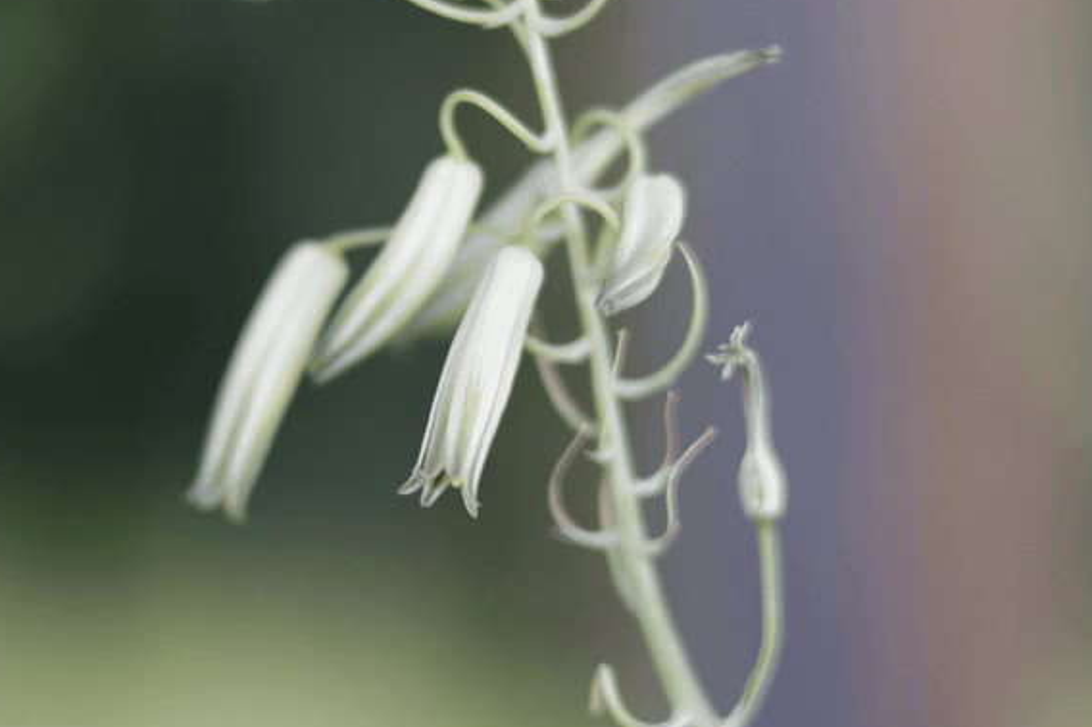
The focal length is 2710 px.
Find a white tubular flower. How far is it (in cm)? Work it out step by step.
Position in the image: (266, 374)
Endpoints: (210, 506), (320, 245)
Size in the image = sqrt((320 - 210)^2 + (506 - 245)^2) = 283 px
Real size ≈ 1.7 cm
Depth = focal length * real size / size in the image = 2710 * 1.7 / 283 = 16.3 cm
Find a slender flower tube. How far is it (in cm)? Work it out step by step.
Position in the image: (477, 377)
Endpoints: (431, 504), (523, 247)
Size in the image = sqrt((523 - 431)^2 + (504 - 247)^2) = 273 px
Real size ≈ 1.5 cm
Depth = focal length * real size / size in the image = 2710 * 1.5 / 273 = 14.9 cm
